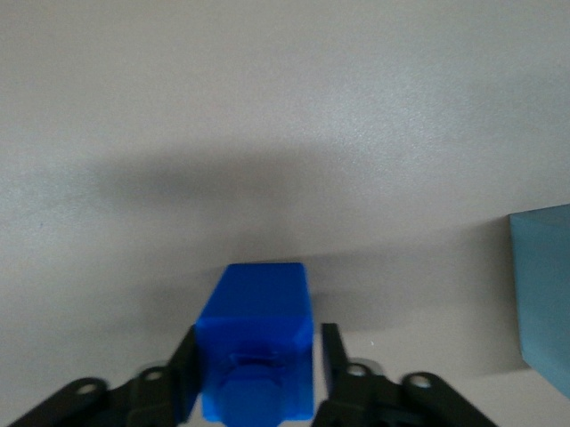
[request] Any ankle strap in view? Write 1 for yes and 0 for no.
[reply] 0
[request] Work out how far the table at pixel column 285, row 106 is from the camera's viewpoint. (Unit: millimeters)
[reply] Depth: 185 millimetres.
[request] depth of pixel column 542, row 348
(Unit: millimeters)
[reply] Somewhere near 182 millimetres.
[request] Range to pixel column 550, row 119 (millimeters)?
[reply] The camera is 184 millimetres from pixel column 550, row 119.
